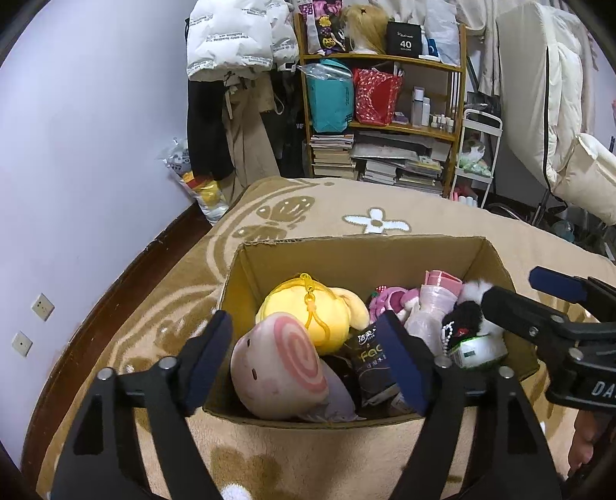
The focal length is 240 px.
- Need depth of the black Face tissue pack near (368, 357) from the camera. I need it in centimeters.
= 17.4
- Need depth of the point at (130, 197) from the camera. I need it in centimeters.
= 80.7
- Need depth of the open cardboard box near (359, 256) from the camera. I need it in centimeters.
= 20.9
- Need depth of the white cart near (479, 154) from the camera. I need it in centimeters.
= 80.4
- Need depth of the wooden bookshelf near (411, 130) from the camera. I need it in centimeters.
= 86.0
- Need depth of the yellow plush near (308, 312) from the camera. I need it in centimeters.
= 19.9
